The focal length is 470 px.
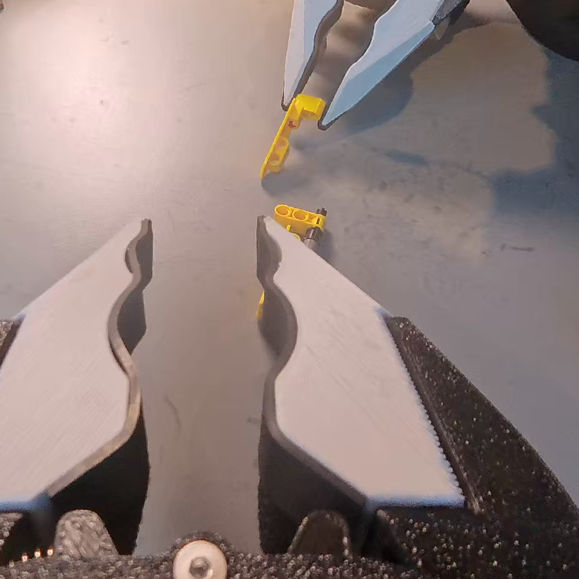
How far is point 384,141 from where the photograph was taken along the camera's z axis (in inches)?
10.20

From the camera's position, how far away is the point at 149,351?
0.177 metres

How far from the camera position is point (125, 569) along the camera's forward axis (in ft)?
0.167

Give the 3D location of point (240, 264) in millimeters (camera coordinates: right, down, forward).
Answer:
(-23, -12, 204)

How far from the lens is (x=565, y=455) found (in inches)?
7.58

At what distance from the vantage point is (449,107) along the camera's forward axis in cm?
28.1

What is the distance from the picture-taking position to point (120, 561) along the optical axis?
0.169 ft

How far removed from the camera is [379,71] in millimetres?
230

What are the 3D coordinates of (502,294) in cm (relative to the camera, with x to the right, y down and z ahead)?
(8.9, 0.1, 22.4)

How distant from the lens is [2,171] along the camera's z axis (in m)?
0.202

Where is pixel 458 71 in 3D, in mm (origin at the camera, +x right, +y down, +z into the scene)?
(98, -133, 301)

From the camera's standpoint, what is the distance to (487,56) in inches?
12.31
